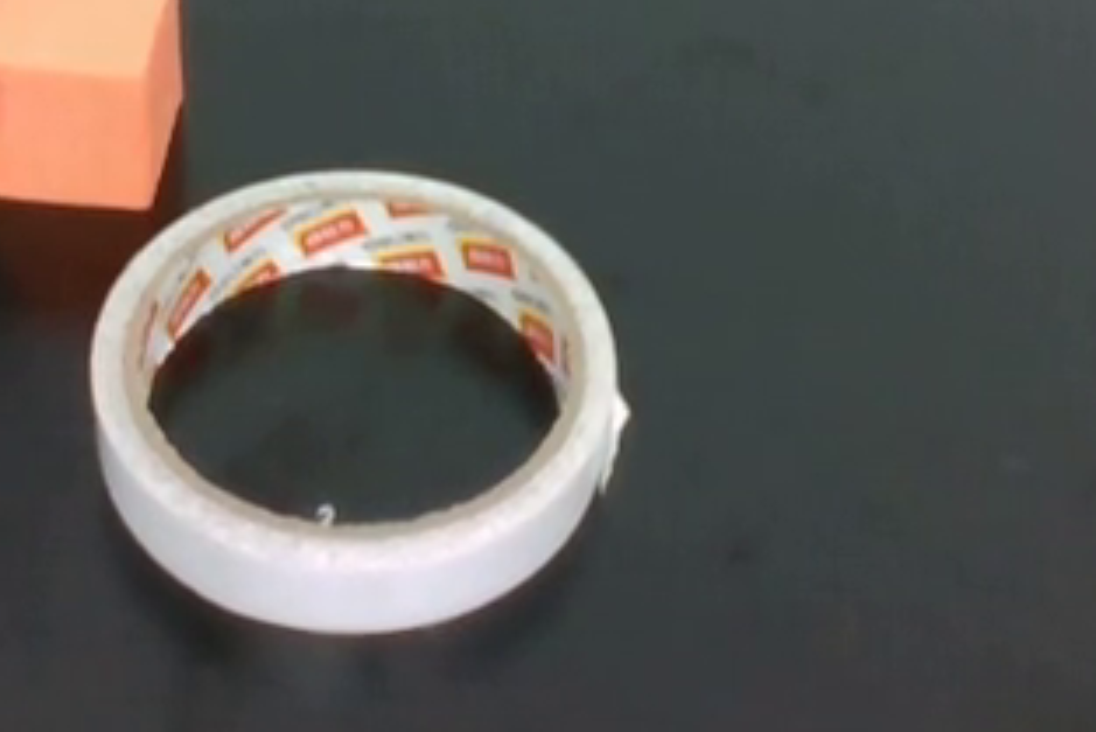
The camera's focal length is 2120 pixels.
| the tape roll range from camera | 36.3 cm |
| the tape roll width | 9.6 cm |
